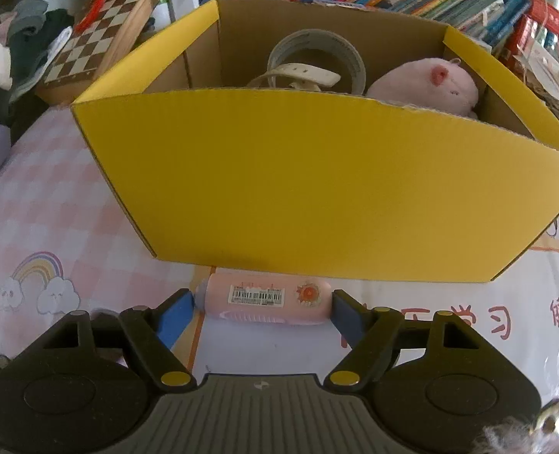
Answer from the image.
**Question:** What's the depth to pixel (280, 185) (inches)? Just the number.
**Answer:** 4.3

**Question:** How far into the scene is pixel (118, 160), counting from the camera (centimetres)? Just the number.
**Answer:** 10.3

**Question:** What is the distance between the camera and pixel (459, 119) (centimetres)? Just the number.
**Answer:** 7.4

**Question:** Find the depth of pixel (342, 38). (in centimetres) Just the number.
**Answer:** 19.6

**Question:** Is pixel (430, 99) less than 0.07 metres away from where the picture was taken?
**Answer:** Nope.

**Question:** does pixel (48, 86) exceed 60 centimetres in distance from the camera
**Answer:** Nope.

